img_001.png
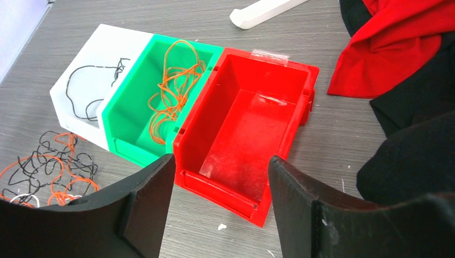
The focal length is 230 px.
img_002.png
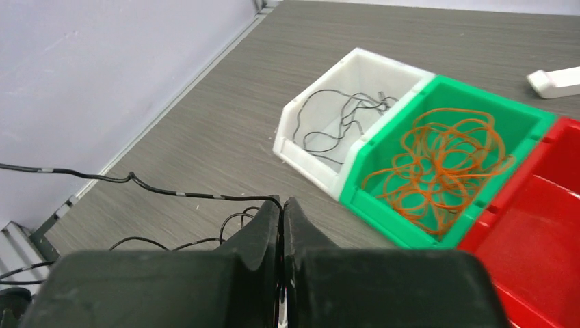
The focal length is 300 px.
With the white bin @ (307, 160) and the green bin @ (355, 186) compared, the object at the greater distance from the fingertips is the white bin.
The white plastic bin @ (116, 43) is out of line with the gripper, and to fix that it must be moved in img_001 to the right.
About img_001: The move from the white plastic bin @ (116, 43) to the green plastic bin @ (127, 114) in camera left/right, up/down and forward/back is 5 cm right, 13 cm down and 7 cm back.
